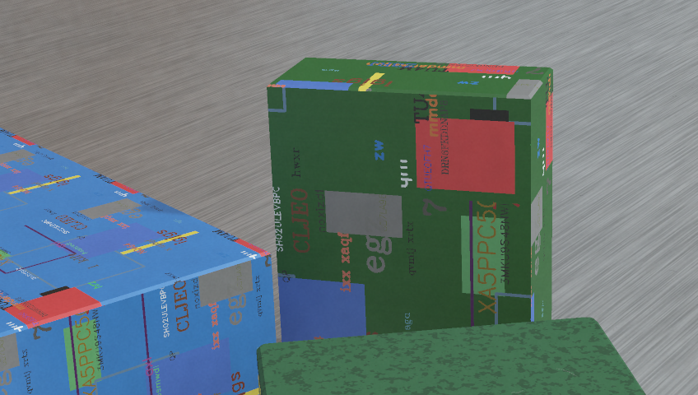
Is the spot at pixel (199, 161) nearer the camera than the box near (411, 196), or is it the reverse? That's the box near (411, 196).
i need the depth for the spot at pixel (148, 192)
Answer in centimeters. The camera is 62 centimetres from the spot at pixel (148, 192).
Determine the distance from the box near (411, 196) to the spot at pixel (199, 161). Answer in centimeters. About 25 centimetres.
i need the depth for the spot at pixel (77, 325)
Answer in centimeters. That's 37 centimetres.
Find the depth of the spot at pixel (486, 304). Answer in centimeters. 42 centimetres from the camera.
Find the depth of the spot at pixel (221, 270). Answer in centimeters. Around 40 centimetres.
